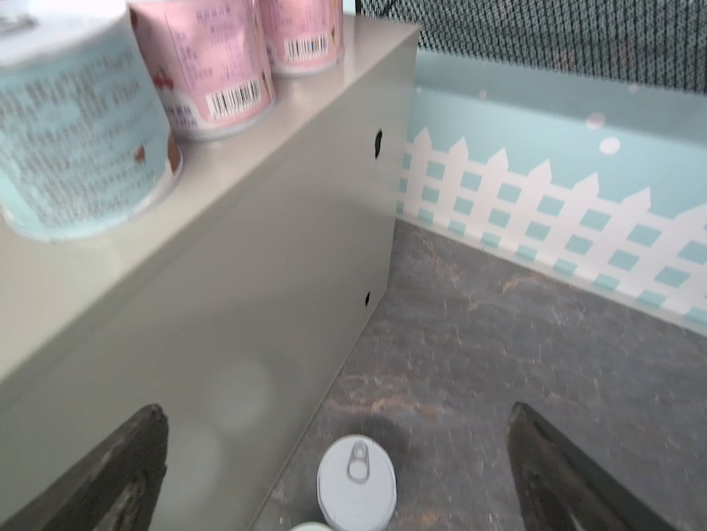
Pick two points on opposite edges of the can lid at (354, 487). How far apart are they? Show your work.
Physical size ≈ 7.3 cm
Edges: (317, 487), (395, 487)
Size in the image = 395 - 317 = 78 px
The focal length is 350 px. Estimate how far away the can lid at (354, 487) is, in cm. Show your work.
Distance = focal length · physical size / size in the image = 350 · 7.3 / 78 = 32.8 cm
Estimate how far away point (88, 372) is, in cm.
12.4
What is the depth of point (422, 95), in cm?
53.2
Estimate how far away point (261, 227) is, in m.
0.19
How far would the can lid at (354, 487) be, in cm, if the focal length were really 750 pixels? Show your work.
Distance = focal length · physical size / size in the image = 750 · 7.3 / 78 = 70.2 cm
